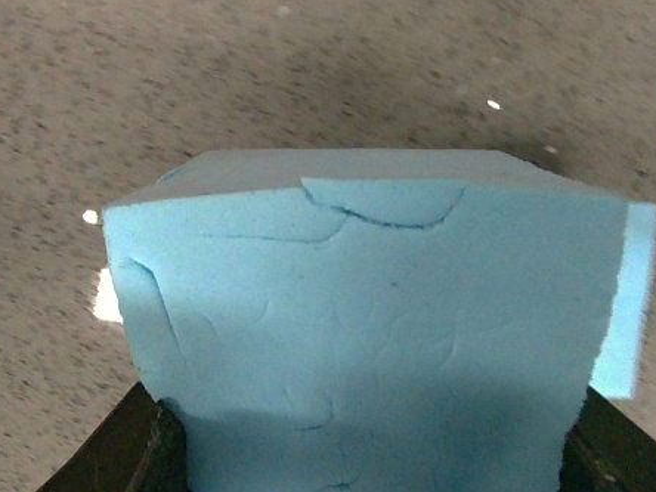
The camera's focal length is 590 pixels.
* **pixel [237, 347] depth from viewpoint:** 7 cm.
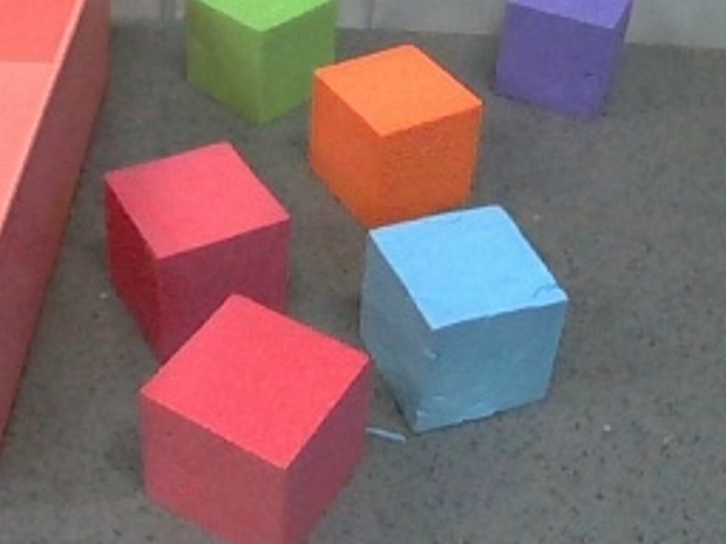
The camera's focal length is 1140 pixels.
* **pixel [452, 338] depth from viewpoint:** 43 cm.
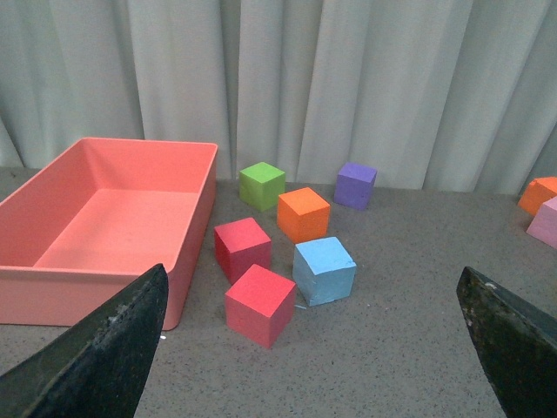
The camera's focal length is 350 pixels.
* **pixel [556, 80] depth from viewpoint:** 62 cm.
